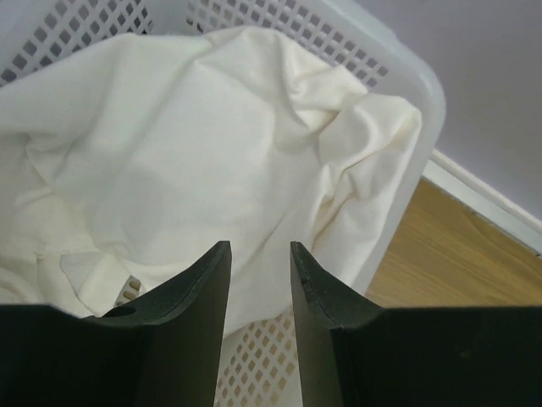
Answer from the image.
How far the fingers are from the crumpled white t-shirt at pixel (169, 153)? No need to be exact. About 15 cm.
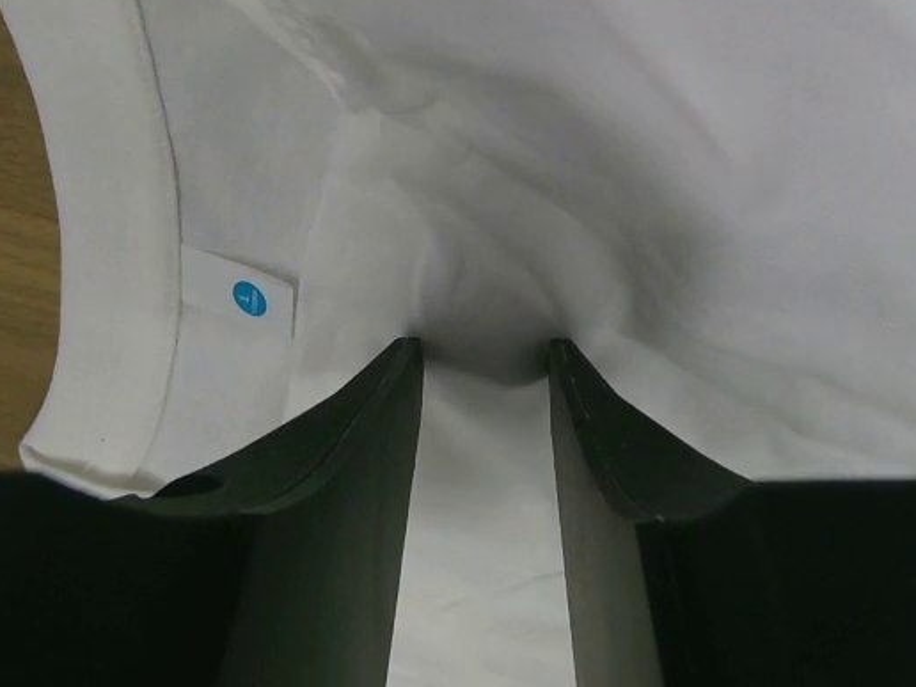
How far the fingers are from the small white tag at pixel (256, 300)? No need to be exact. About 5 cm.
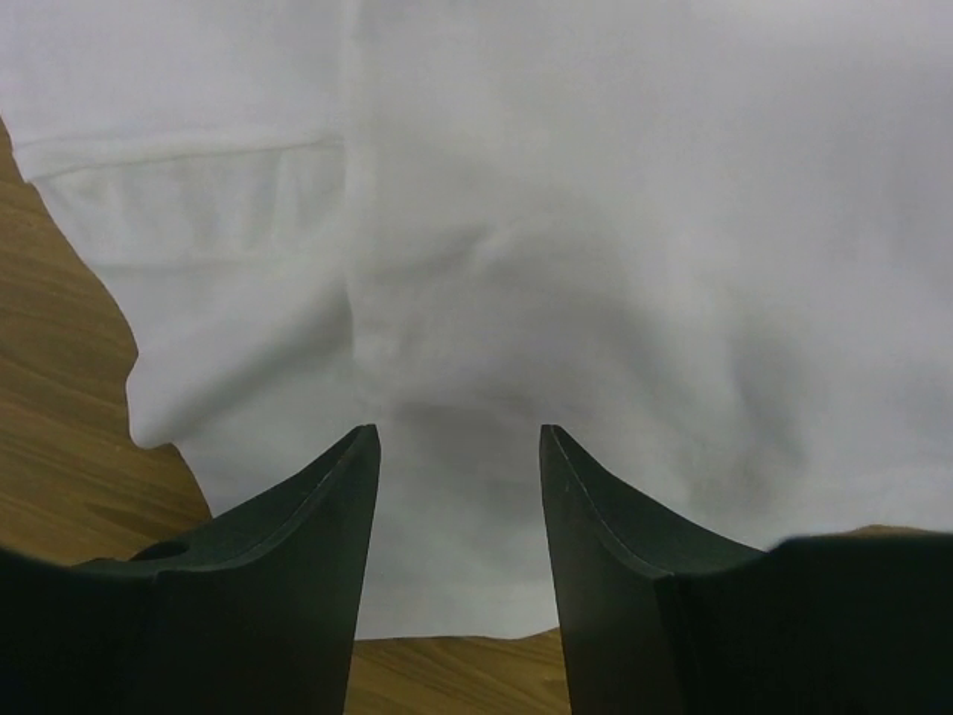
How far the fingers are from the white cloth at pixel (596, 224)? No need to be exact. About 6 cm.
